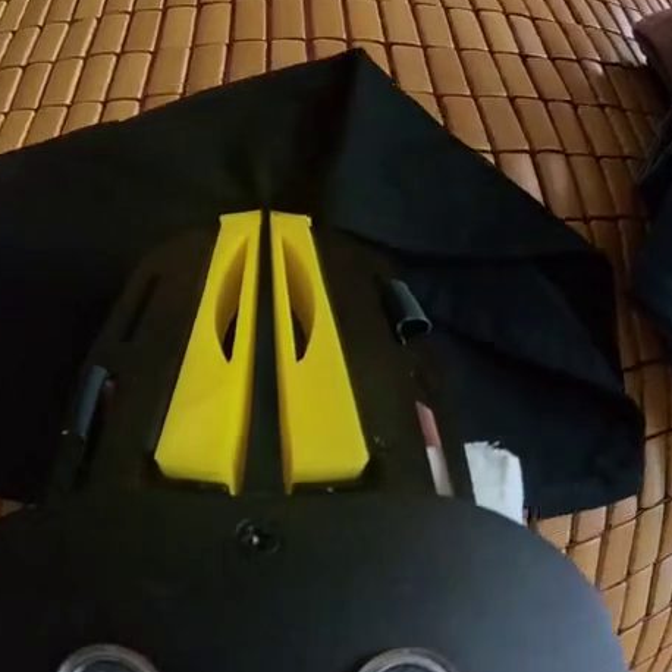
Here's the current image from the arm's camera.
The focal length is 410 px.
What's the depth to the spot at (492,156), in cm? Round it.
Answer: Approx. 20 cm.
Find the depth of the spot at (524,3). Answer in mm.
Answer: Approx. 226 mm.
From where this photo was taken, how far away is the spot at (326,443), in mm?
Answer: Approx. 69 mm.
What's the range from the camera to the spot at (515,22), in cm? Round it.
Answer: Approx. 22 cm.
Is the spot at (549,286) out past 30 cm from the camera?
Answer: No.
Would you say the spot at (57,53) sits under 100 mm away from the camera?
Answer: No.
